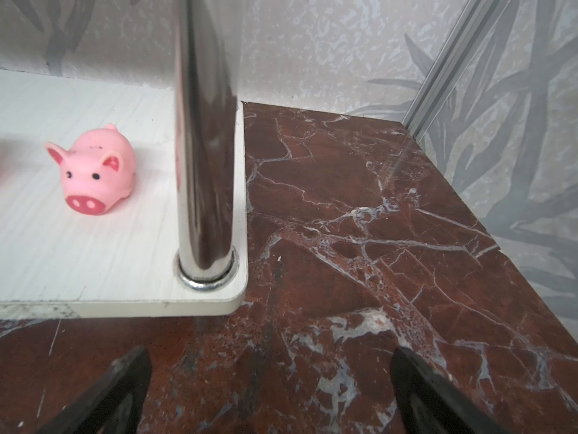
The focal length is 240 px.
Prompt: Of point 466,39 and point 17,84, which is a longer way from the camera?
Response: point 466,39

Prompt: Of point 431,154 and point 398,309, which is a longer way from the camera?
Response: point 431,154

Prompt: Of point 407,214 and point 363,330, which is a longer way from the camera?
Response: point 407,214

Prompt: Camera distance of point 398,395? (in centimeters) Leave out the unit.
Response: 9

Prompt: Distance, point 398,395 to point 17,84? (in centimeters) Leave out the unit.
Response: 32

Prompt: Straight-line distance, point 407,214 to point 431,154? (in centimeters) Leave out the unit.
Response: 23

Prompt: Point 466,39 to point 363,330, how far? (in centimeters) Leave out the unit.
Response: 43

